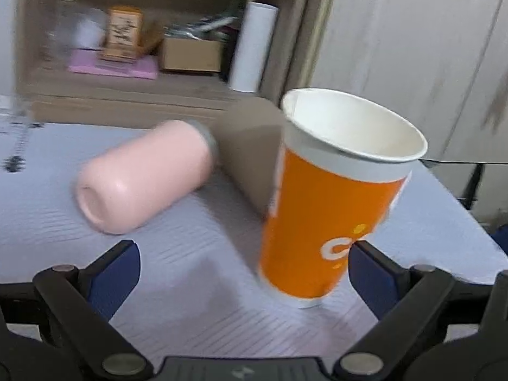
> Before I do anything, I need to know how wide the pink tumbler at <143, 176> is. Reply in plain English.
To fit around the pink tumbler at <143, 176>, the fingers should spread 58 mm.
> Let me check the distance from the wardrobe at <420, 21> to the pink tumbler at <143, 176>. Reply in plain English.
The segment joining the wardrobe at <420, 21> and the pink tumbler at <143, 176> has a length of 606 mm.
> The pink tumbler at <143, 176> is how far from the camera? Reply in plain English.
The depth at the pink tumbler at <143, 176> is 281 mm.
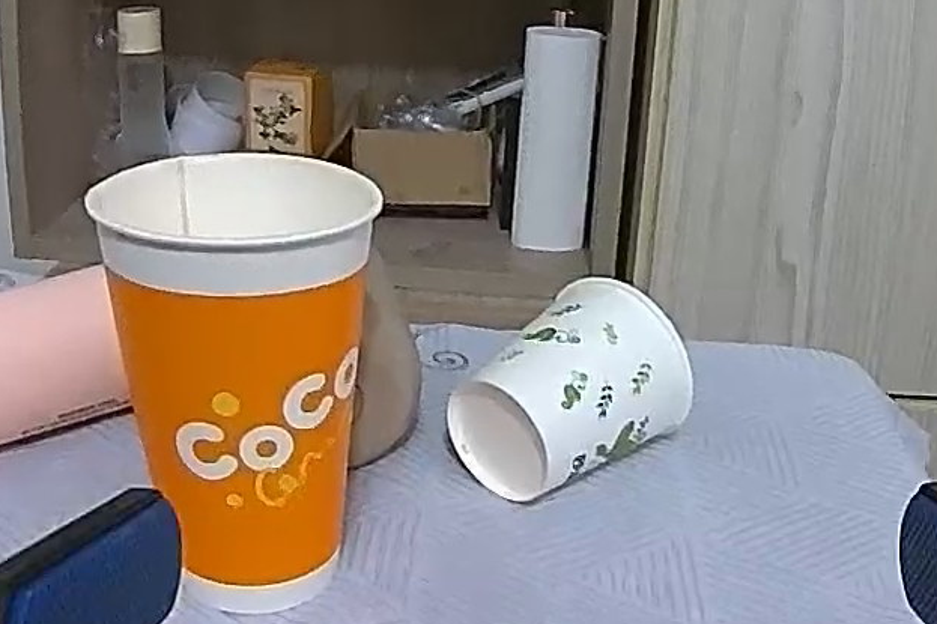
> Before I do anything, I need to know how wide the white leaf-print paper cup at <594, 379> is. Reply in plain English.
To fit around the white leaf-print paper cup at <594, 379>, the fingers should spread 62 mm.
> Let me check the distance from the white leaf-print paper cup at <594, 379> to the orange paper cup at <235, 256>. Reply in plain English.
The segment joining the white leaf-print paper cup at <594, 379> and the orange paper cup at <235, 256> has a length of 171 mm.
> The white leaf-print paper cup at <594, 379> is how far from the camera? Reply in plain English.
The depth at the white leaf-print paper cup at <594, 379> is 423 mm.
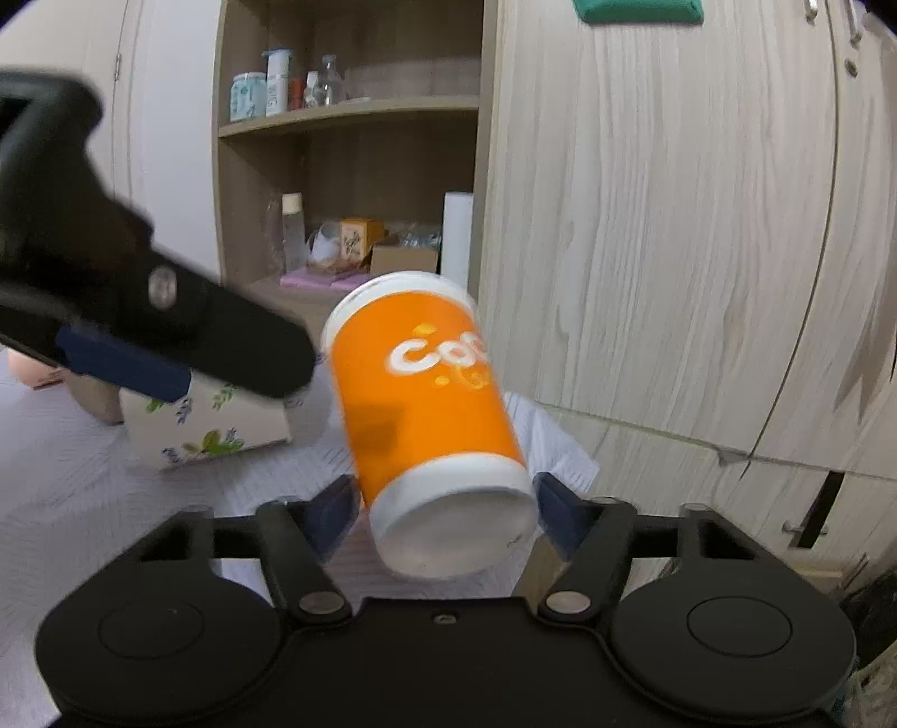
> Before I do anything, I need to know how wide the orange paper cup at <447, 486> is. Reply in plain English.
To fit around the orange paper cup at <447, 486>, the fingers should spread 54 mm.
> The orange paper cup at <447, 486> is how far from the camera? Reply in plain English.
The depth at the orange paper cup at <447, 486> is 114 mm.
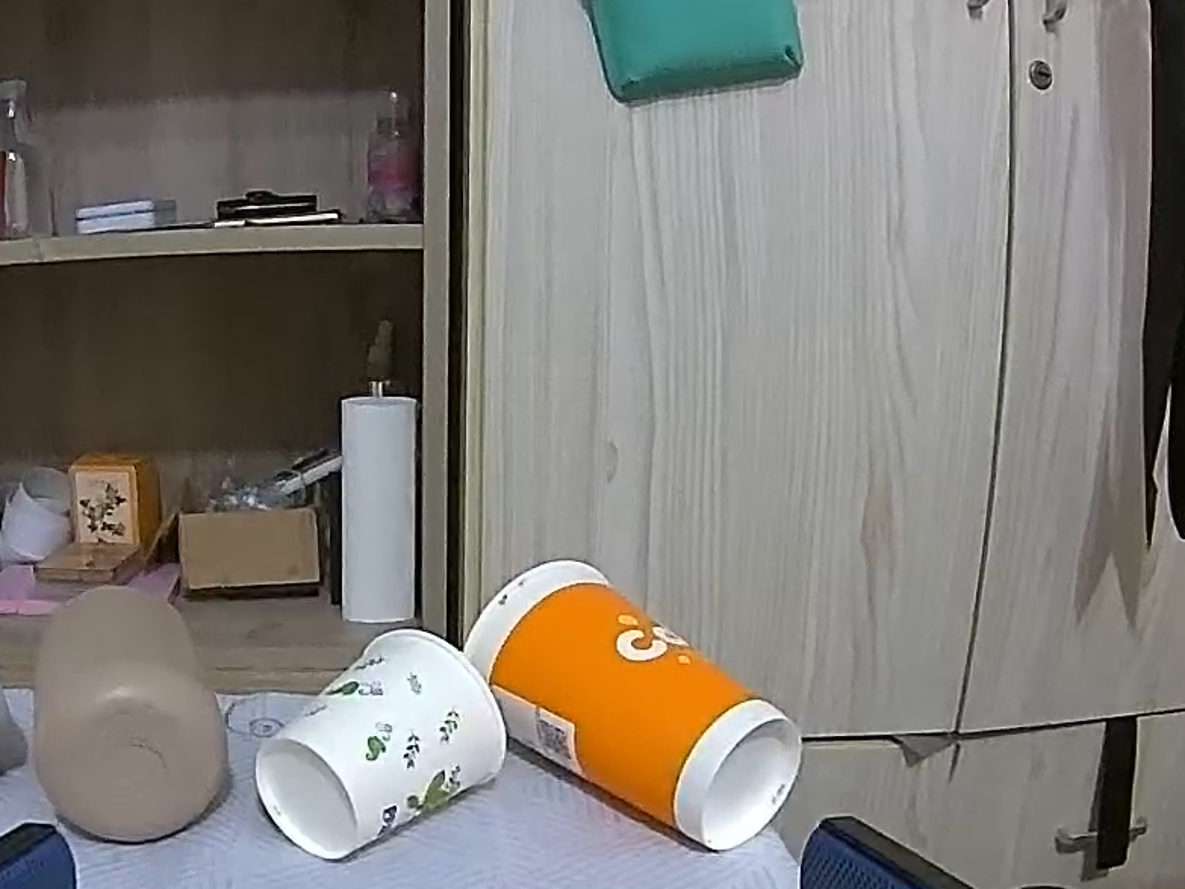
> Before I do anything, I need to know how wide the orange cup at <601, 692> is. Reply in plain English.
To fit around the orange cup at <601, 692>, the fingers should spread 68 mm.
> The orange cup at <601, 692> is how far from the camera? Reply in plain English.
The depth at the orange cup at <601, 692> is 448 mm.
